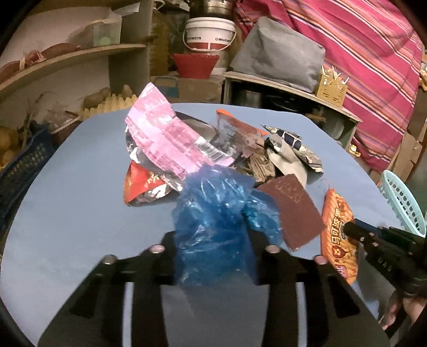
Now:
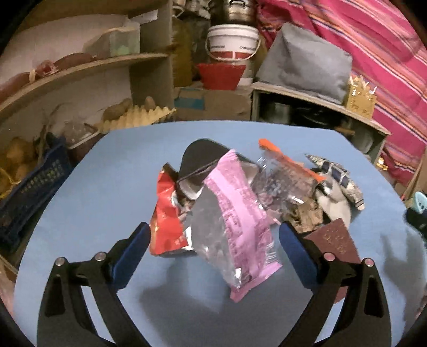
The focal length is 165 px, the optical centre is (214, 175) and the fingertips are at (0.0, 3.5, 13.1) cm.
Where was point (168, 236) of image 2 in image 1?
[140, 183]
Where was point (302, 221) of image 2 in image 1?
[254, 173]
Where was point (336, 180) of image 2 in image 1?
[288, 143]
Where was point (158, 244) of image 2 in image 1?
[131, 192]
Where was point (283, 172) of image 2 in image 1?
[237, 135]
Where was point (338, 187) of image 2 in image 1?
[290, 148]
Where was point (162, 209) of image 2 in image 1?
[135, 166]
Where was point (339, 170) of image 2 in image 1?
[292, 136]
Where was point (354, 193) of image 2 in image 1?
[307, 155]
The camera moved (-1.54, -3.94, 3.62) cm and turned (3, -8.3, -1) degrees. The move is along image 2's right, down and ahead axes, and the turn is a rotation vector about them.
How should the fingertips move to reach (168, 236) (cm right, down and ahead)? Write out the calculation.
Match in image 1: (140, 183)
Lens distortion: too large to triangulate
Depth by eye ~ 13.8 cm
Right of the camera ~ -4.1 cm
Down from the camera ~ 5.6 cm
Offset = (right, down, depth) - fingertips = (-4.1, 5.6, 13.8) - (0.0, 3.5, 13.1) = (-4.1, 2.1, 0.7) cm
Between the fingers? no
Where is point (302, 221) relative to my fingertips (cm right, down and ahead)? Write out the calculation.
Match in image 1: (254, 173)
Lens distortion: too large to triangulate
Depth by eye ~ 14.7 cm
Right of the camera ~ 9.0 cm
Down from the camera ~ 4.7 cm
Offset = (right, down, depth) - fingertips = (9.0, 4.7, 14.7) - (0.0, 3.5, 13.1) = (9.0, 1.2, 1.6) cm
Between the fingers? no
